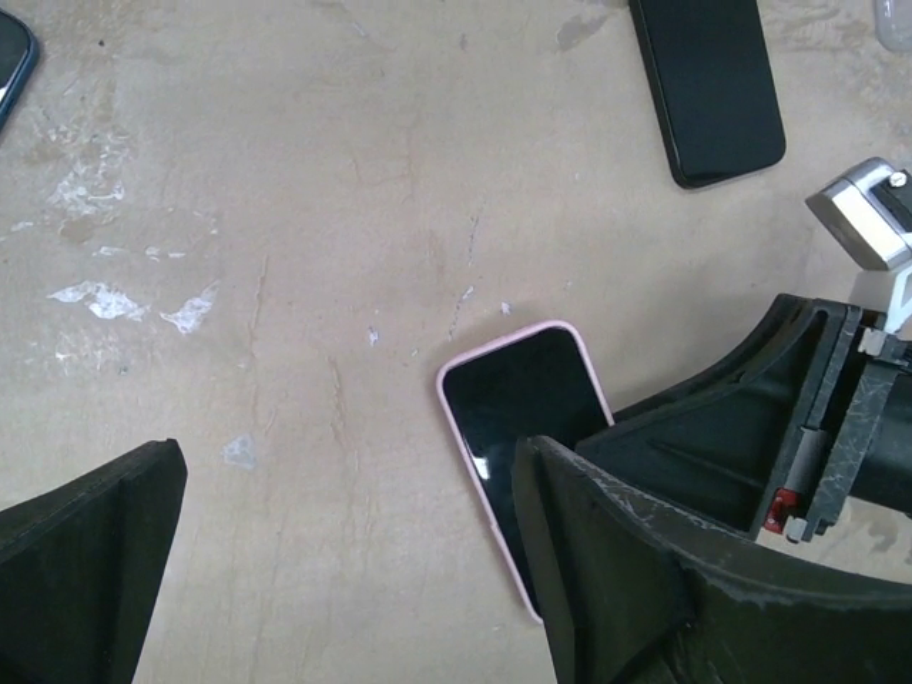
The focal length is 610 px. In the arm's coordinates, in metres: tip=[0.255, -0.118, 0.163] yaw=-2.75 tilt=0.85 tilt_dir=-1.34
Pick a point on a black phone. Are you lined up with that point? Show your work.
Black phone: pixel (698, 34)
Spot straight below the gripper: (305, 400)
Gap right in the image ≈ 0.209 m
Gap up in the image ≈ 0.197 m
Image right, in the arm's axes = (cos(yaw), sin(yaw)) = (cos(-2.75), sin(-2.75)) = (-0.924, -0.382)
Image up, in the arm's axes = (-sin(yaw), cos(yaw)) = (0.382, -0.924)
Move = gap right * image right + gap up * image up = 0.209 * (-0.924, -0.382) + 0.197 * (0.382, -0.924) = (-0.118, -0.262) m
Target = tip + move = (0.255, -0.118) + (-0.118, -0.262) = (0.137, -0.380) m
Distance to move = sqrt((-0.118)^2 + (-0.262)^2) = 0.287 m
Lined up (within 0.02 m)? 0.287 >= 0.02, so no
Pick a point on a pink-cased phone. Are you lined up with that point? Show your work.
Pink-cased phone: pixel (530, 331)
Spot straight below the gripper: (305, 400)
Gap right in the image ≈ 0.112 m
Gap up in the image ≈ 0.035 m
Image right, in the arm's axes = (cos(yaw), sin(yaw)) = (cos(-2.75), sin(-2.75)) = (-0.924, -0.382)
Image up, in the arm's axes = (-sin(yaw), cos(yaw)) = (0.382, -0.924)
Move = gap right * image right + gap up * image up = 0.112 * (-0.924, -0.382) + 0.035 * (0.382, -0.924) = (-0.090, -0.075) m
Target = tip + move = (0.255, -0.118) + (-0.090, -0.075) = (0.165, -0.193) m
Distance to move = sqrt((-0.090)^2 + (-0.075)^2) = 0.117 m
Lined up (within 0.02 m)? 0.117 >= 0.02, so no
